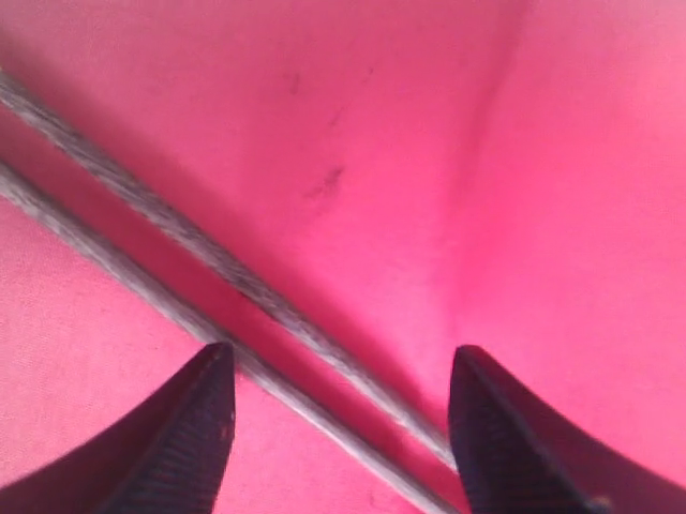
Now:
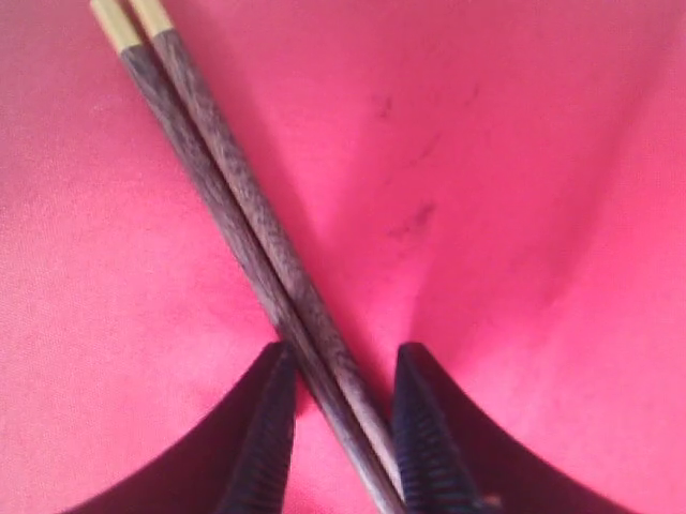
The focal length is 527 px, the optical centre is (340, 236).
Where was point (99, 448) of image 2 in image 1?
out of view
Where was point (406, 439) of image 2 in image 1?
on the gripper
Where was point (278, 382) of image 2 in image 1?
on the gripper
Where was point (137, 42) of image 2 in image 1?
out of view
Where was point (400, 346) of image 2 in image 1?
on the gripper
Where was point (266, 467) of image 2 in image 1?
on the gripper
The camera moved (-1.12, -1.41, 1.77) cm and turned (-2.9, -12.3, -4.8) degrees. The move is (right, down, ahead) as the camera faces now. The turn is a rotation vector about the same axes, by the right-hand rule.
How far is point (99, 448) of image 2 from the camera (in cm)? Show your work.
Same point in image 1: out of view, so can't triangulate
Depth by eye: about 11.6 cm
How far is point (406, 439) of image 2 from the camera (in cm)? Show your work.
Same point in image 1: it moves with the camera, so can't triangulate
Depth by eye: about 10.2 cm
